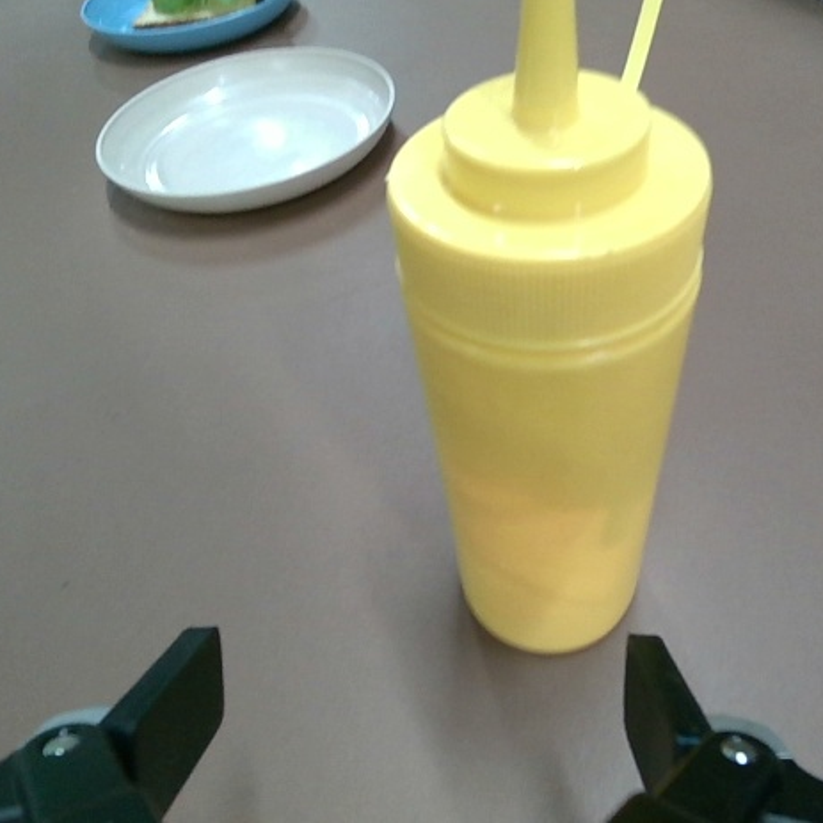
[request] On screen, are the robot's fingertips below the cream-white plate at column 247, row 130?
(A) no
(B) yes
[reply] (B) yes
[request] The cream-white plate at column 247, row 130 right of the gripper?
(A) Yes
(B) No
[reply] (B) No
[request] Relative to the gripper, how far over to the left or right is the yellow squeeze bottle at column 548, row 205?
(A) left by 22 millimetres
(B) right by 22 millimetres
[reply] (B) right by 22 millimetres
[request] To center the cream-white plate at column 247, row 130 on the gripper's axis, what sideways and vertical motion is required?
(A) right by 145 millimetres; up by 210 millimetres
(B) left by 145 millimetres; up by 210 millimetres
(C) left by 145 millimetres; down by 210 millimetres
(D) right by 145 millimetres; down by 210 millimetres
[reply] (B) left by 145 millimetres; up by 210 millimetres
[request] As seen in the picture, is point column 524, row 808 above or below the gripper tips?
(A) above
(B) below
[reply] (B) below
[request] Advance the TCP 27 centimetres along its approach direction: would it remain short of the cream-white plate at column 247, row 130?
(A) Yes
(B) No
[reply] (A) Yes
